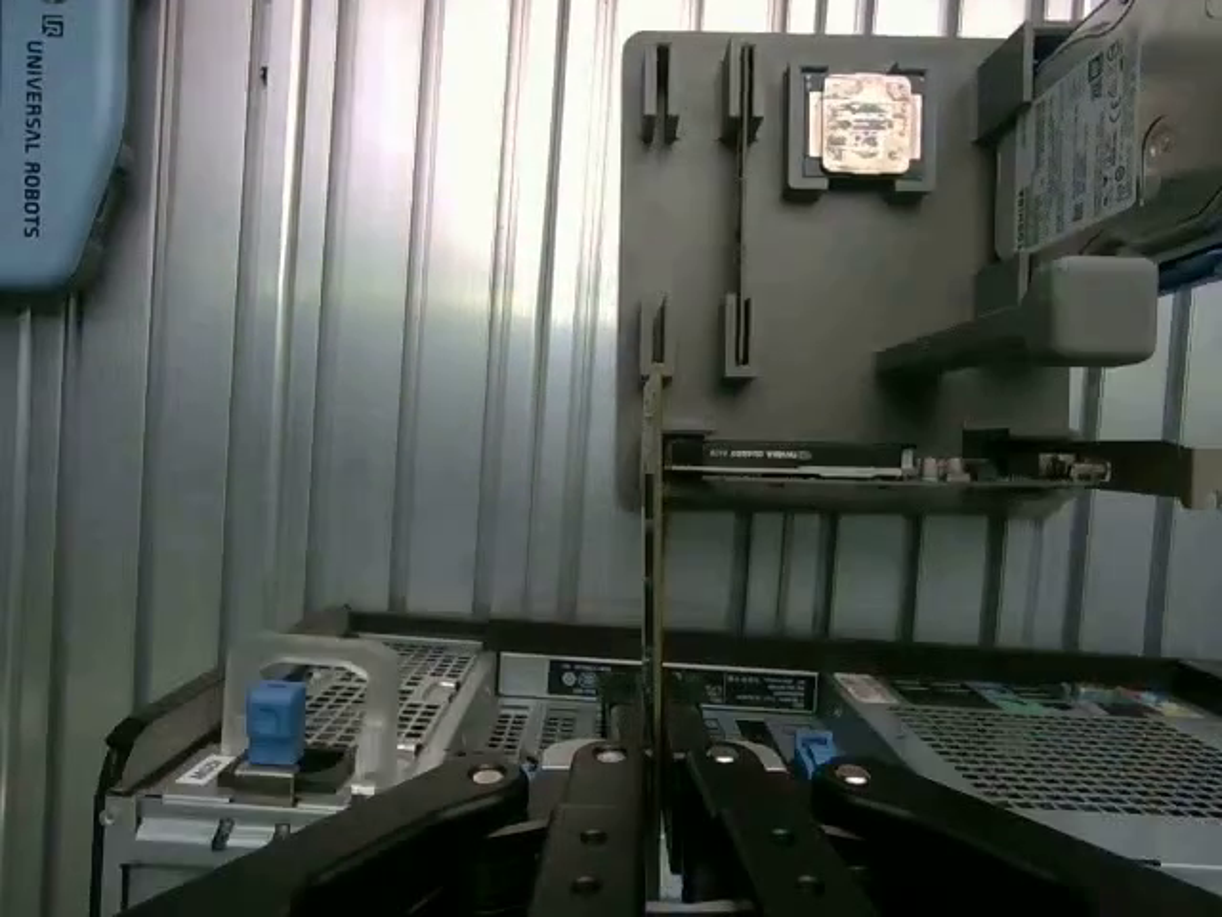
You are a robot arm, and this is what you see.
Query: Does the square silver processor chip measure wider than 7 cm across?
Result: no
